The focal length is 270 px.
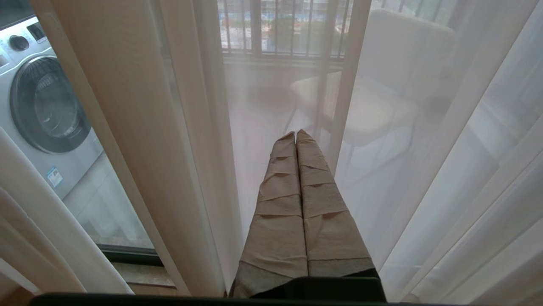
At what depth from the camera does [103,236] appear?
1197 millimetres

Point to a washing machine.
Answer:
(43, 106)

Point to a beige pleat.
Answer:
(127, 128)
